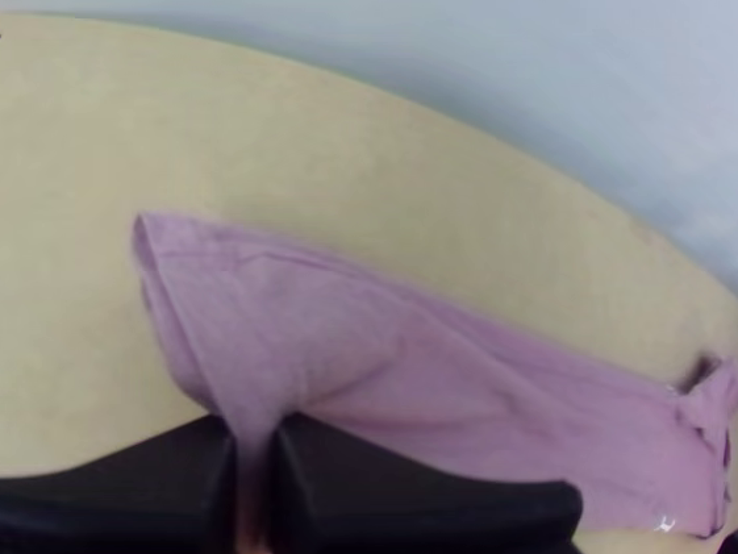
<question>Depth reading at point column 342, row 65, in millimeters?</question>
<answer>306</answer>
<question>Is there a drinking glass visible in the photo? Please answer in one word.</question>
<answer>No</answer>
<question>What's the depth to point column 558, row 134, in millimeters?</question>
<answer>357</answer>
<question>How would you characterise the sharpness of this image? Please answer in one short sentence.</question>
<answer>The image is rather soft and somewhat blurred.</answer>
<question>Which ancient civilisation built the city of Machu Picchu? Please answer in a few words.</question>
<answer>The Inca civilisation</answer>
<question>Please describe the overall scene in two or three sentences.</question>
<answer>A pinkish-purple piece of fabric lies on a pale, tan surface with a curved edge. Two dark gripper fingers at the bottom of the view appear to be holding part of the fabric. Beyond the edge of the surface, a light bluish-grey area is visible.</answer>
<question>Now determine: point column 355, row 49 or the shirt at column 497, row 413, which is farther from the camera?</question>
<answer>point column 355, row 49</answer>
